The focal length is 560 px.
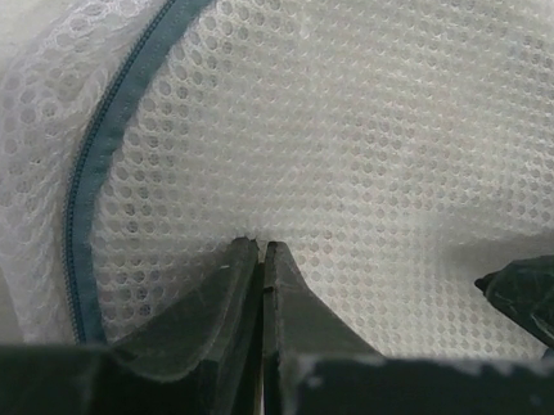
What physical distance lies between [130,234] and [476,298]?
0.109 metres

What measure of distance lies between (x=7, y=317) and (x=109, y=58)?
0.202 ft

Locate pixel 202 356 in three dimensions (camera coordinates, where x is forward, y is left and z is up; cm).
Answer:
(7.4, 1.0, -2.0)

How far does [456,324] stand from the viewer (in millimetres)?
176

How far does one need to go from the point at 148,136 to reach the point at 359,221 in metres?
0.065

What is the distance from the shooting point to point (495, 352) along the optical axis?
0.180m

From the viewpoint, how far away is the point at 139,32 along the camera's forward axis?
124 mm

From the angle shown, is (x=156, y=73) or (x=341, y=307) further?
(x=341, y=307)

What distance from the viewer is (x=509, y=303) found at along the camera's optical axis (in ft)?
0.479

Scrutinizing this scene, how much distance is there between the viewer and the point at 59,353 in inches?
1.37

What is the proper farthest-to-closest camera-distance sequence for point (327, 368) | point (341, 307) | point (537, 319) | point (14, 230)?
1. point (341, 307)
2. point (537, 319)
3. point (14, 230)
4. point (327, 368)

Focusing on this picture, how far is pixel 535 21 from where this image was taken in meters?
0.144

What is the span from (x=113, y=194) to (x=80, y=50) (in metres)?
0.032

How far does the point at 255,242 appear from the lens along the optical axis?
0.464ft

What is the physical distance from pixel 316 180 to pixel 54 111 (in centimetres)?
6.8

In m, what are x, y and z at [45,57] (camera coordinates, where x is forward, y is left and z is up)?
(0.117, 0.049, 0.032)

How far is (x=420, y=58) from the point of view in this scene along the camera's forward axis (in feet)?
0.477

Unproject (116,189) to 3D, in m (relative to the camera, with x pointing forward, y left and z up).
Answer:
(0.124, 0.036, 0.004)

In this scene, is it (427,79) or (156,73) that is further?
(427,79)

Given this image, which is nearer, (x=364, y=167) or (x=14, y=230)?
(x=14, y=230)

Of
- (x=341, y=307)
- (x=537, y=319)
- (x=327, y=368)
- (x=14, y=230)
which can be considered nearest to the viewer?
(x=327, y=368)

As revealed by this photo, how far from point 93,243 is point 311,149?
5.9 centimetres

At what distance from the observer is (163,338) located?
0.082 meters
